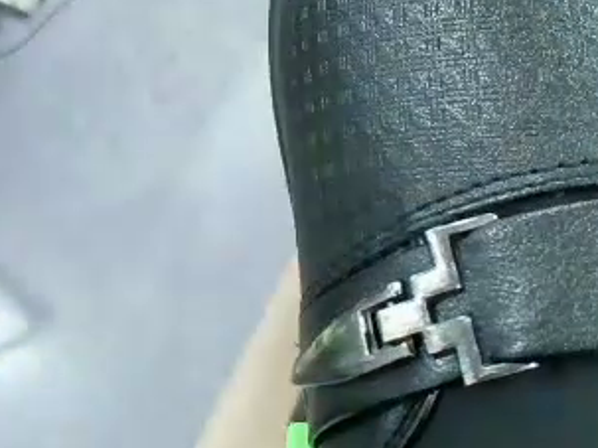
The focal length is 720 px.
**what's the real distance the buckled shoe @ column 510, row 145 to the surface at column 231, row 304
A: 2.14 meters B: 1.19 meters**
B

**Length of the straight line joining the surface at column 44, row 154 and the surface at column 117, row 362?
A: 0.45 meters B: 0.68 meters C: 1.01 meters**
A

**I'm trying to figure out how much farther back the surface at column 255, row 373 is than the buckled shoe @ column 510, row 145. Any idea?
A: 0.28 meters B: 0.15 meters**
A

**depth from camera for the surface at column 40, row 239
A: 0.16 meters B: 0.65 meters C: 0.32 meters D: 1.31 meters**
D

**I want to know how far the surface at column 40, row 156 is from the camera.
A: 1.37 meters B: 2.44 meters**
A

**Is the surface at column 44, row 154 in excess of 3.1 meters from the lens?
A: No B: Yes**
A

